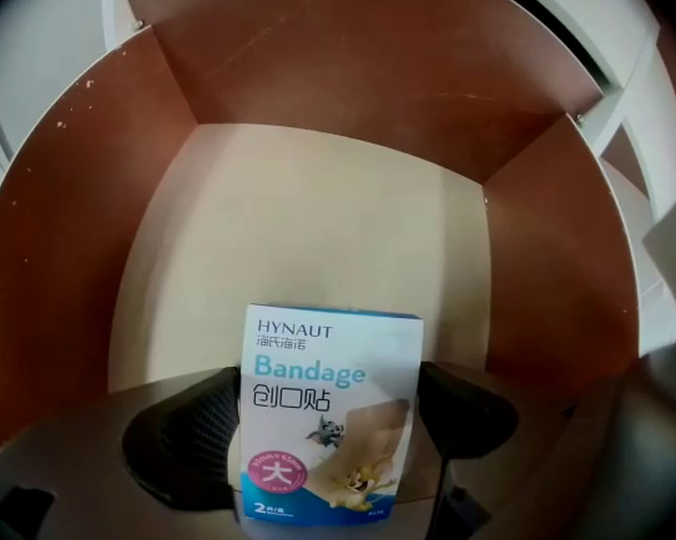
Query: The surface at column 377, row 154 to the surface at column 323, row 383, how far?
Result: Roughly 15.3 cm.
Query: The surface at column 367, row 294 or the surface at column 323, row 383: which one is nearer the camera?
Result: The surface at column 323, row 383.
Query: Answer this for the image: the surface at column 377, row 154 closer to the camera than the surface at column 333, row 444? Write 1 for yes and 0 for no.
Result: 0
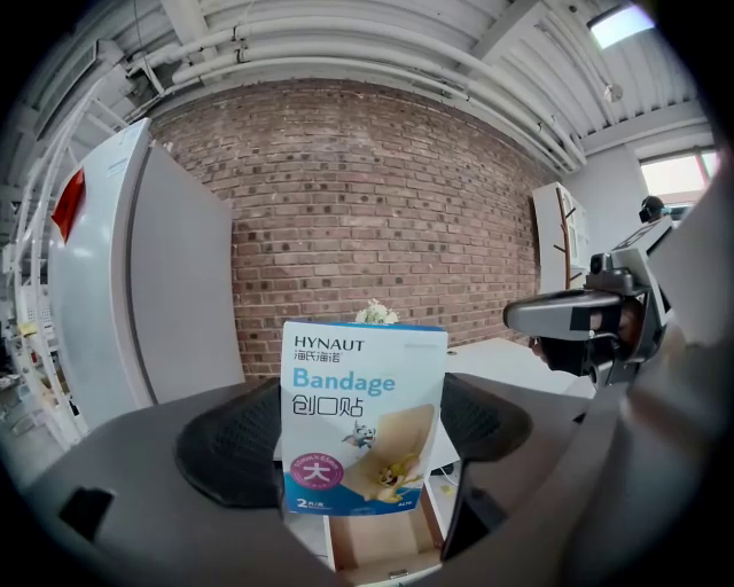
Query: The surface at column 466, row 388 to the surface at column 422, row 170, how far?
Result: Roughly 114.8 cm.
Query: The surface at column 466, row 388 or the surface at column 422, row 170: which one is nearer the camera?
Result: The surface at column 466, row 388.
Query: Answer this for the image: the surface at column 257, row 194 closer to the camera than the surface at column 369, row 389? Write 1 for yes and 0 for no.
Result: 0
